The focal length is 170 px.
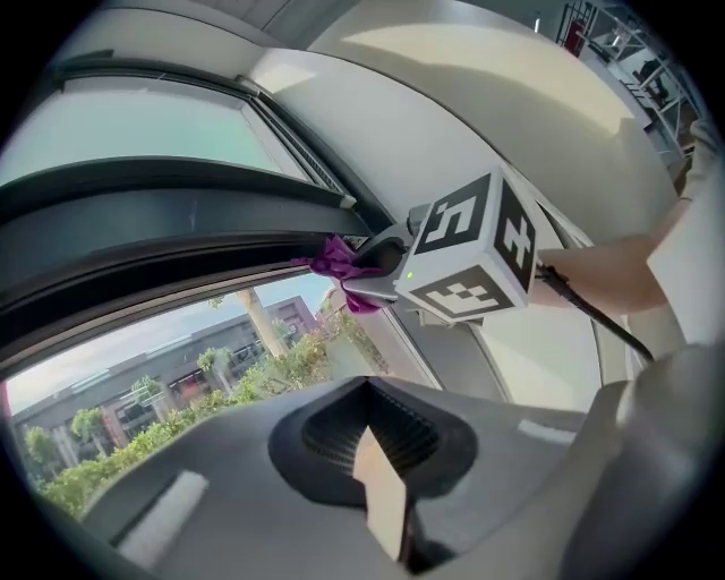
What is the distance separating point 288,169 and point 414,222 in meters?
0.387

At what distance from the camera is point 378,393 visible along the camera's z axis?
0.298 ft

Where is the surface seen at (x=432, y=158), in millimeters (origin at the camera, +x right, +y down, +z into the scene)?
(131, -270, 282)

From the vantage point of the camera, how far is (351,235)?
11.69 inches

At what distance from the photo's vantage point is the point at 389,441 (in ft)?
0.271

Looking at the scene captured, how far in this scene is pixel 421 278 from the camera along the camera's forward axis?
0.096 metres

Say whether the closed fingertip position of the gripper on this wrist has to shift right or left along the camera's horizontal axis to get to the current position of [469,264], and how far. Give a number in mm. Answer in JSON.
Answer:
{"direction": "right", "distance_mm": 39}

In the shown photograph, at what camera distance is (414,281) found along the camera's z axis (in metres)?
0.102

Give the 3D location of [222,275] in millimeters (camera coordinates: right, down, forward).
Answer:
(-163, -18, 160)

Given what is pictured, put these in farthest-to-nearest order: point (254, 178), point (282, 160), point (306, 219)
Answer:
point (282, 160)
point (306, 219)
point (254, 178)

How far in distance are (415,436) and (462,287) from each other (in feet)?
0.257

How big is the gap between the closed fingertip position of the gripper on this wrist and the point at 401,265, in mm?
105

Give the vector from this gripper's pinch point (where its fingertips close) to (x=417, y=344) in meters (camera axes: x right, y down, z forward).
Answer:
(0.102, 0.063, 0.249)

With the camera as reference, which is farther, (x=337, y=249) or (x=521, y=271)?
(x=337, y=249)

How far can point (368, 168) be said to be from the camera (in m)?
0.353

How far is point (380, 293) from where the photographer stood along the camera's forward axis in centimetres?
18.1

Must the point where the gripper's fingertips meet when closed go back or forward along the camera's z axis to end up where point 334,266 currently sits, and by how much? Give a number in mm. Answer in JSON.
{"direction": "forward", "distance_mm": 98}

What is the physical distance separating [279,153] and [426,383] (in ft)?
2.264

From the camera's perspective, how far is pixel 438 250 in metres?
0.092

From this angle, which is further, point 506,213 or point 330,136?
point 330,136

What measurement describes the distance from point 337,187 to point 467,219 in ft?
1.051

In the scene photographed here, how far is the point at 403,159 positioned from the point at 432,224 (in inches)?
12.24

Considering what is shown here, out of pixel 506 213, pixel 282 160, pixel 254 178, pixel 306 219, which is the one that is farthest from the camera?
pixel 282 160

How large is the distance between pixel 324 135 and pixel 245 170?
38.4 cm

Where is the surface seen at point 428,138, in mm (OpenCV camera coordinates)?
(127, -314, 271)

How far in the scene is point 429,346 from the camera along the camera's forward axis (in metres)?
0.349
